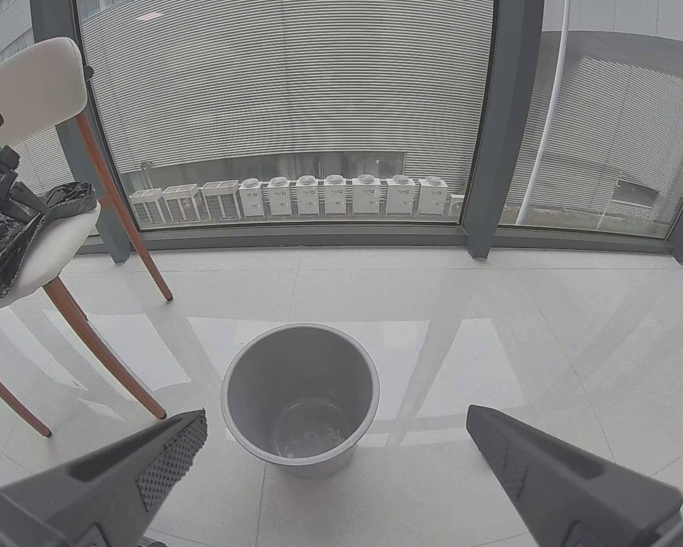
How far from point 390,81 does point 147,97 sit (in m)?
0.833

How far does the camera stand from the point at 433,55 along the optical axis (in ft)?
2.303

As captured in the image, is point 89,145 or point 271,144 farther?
point 271,144

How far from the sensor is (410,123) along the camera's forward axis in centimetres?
84.8

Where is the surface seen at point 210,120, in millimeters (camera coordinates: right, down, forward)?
(-449, -530, 839)

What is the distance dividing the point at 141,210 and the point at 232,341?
2.676 ft

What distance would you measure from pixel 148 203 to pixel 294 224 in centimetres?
65.7

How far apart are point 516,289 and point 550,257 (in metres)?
0.315

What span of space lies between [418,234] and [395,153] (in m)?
0.302

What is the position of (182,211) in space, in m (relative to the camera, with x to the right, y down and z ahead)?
(-0.673, -0.262, 1.068)

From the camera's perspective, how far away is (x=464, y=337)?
2.346ft

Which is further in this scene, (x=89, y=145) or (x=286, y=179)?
(x=286, y=179)

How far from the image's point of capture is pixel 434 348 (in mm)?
695

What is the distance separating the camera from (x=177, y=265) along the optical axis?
98.7 cm

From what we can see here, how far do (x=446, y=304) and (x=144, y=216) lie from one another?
4.148ft

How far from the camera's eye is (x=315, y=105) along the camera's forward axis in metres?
0.820

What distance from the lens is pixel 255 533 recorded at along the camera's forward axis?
15.62 inches

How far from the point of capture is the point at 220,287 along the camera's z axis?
887 millimetres

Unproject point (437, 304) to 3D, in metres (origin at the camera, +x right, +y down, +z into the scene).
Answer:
(0.286, 0.091, 0.810)

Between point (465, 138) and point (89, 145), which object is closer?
point (89, 145)

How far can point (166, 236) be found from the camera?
106.2 centimetres
